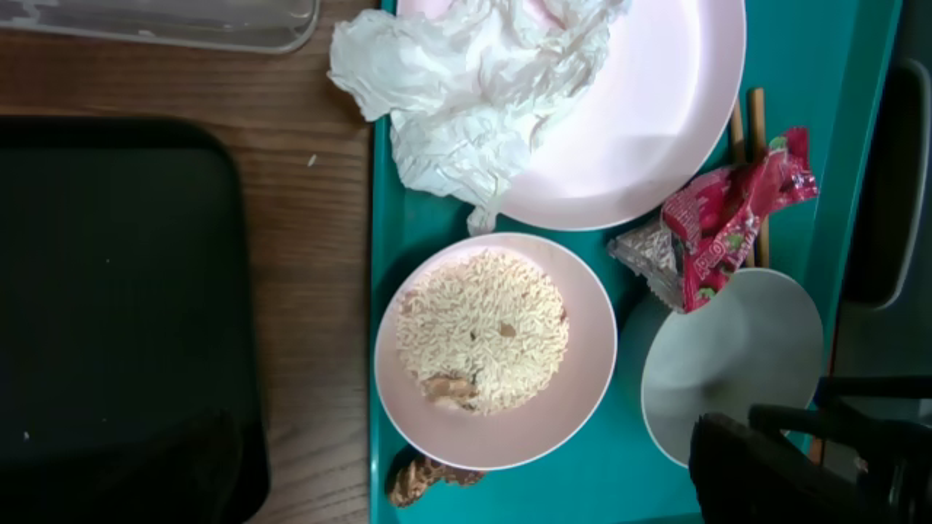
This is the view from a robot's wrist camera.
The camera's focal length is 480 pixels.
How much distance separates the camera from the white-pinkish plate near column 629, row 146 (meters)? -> It's about 0.265 meters away.
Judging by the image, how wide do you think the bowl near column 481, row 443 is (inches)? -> Looks like 4.7 inches.
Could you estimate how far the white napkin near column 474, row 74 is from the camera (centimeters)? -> Roughly 22.9 centimeters from the viewpoint.
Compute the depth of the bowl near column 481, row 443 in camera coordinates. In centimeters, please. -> It's roughly 24.7 centimeters from the lens.
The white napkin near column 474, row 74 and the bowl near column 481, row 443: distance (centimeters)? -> ~18.6 centimeters
